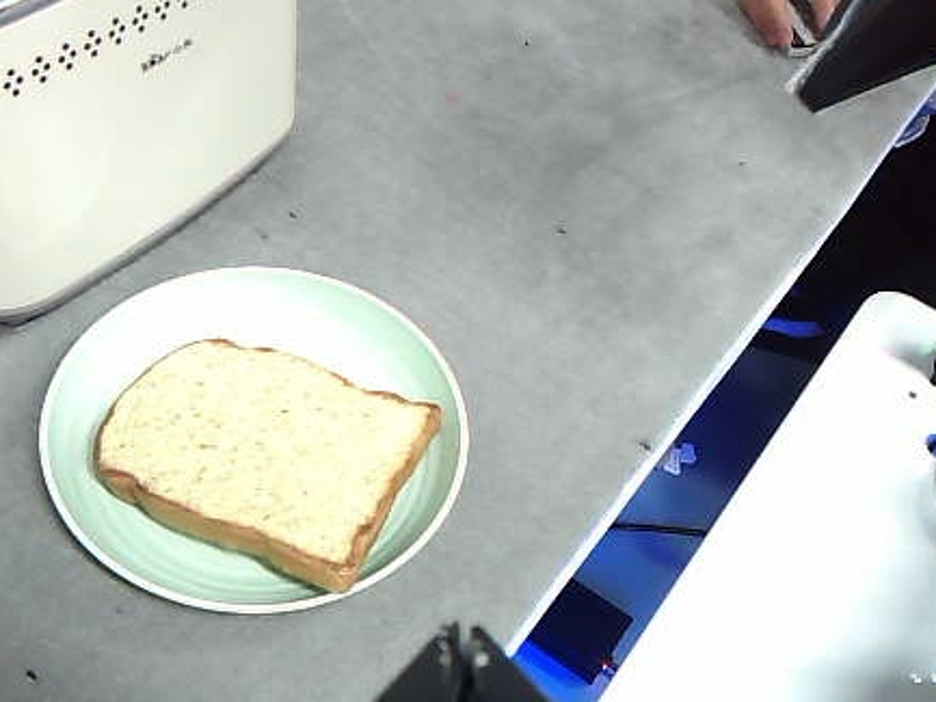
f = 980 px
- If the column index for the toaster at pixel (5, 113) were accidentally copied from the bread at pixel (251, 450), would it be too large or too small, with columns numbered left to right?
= too large
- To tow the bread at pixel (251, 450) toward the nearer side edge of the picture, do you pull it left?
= yes
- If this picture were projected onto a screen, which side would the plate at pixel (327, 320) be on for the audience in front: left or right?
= left
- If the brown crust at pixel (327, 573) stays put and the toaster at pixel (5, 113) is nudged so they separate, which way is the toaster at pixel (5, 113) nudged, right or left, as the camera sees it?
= left
